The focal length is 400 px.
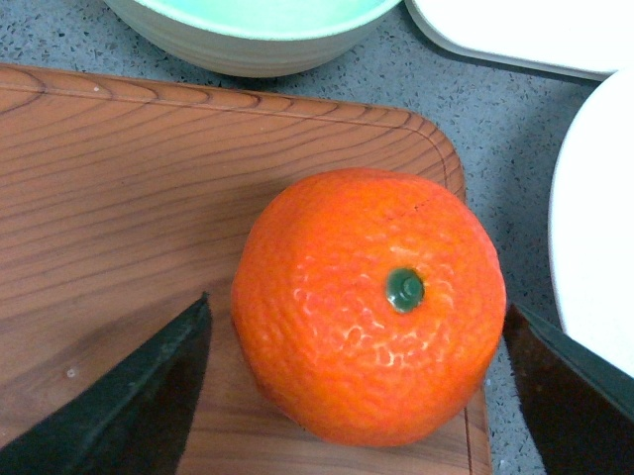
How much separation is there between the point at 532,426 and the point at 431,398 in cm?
2.9

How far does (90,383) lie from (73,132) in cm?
8.7

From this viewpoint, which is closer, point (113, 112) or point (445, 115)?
point (113, 112)

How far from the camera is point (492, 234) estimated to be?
0.183 m

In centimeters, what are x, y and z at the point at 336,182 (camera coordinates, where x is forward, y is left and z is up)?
(9.1, -0.5, 1.4)

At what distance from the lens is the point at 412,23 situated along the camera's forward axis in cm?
20.0

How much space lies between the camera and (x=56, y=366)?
123mm

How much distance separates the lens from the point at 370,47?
190 mm

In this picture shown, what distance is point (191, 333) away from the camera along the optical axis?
0.280 feet

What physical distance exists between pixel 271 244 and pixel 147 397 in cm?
3.8

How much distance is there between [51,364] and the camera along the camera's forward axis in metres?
0.122

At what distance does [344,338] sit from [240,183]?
0.299 ft

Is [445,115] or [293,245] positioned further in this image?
[445,115]

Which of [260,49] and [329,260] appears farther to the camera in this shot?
[260,49]

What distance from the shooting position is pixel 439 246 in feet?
0.273

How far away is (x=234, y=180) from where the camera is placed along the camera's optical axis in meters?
0.150

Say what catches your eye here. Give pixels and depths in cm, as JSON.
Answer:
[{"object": "orange", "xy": [369, 302], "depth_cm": 7.8}, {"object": "wooden cutting board", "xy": [110, 219], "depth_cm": 13.7}]

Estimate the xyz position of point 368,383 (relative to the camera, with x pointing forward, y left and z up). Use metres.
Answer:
(0.077, -0.010, -0.027)
